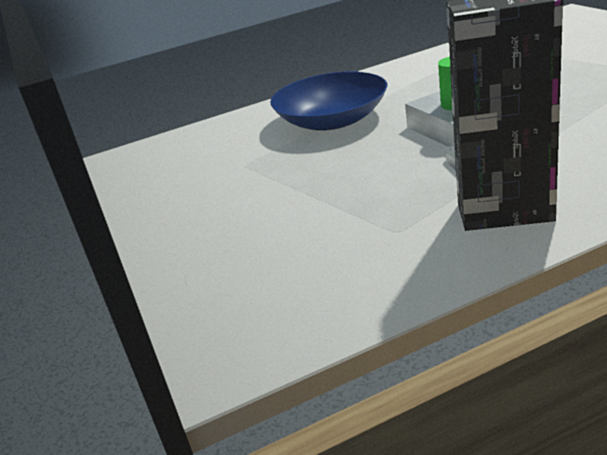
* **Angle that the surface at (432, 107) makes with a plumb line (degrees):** 90
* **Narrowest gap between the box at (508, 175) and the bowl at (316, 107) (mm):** 260
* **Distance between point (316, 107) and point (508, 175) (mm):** 486
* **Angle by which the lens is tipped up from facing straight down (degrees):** 59
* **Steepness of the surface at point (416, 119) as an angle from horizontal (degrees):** 90
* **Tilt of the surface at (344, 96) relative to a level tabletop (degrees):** 36
